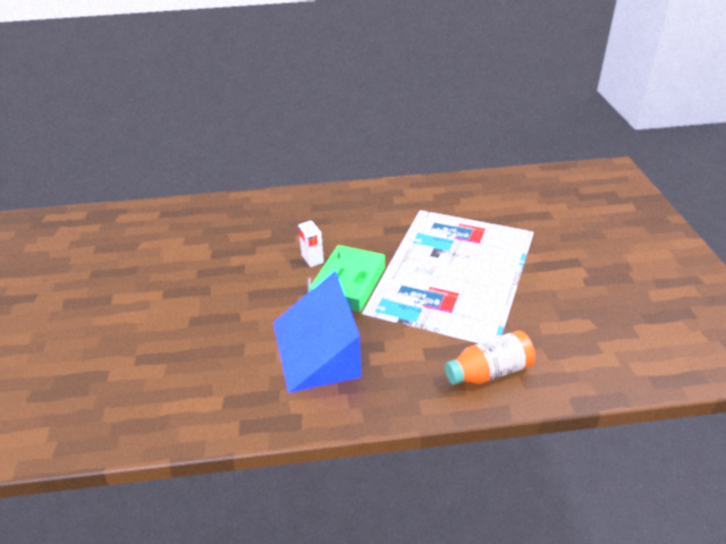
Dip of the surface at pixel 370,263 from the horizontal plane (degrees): 1
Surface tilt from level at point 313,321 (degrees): 38
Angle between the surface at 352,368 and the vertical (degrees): 0
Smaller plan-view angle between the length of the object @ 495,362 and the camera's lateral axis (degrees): 22
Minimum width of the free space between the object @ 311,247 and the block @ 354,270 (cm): 2
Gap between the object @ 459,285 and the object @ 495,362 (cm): 2
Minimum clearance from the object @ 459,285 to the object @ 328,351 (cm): 3
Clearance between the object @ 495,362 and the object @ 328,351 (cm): 11
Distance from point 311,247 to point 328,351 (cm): 25
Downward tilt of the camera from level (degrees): 40
